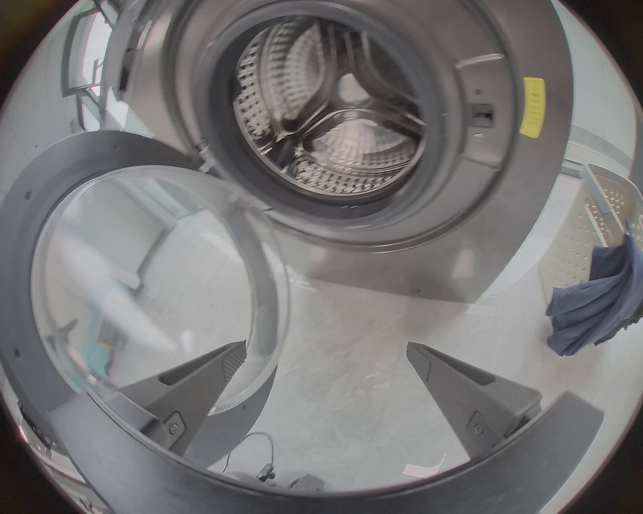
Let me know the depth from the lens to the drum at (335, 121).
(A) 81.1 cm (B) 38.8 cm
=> B
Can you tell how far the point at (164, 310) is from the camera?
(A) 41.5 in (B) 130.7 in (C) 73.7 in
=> A
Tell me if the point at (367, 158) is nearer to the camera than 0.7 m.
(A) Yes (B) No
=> A
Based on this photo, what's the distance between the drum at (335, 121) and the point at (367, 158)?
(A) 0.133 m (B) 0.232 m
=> A
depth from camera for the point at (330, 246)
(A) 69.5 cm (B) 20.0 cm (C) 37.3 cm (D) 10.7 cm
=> C
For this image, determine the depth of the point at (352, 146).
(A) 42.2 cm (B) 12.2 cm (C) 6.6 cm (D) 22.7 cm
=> A
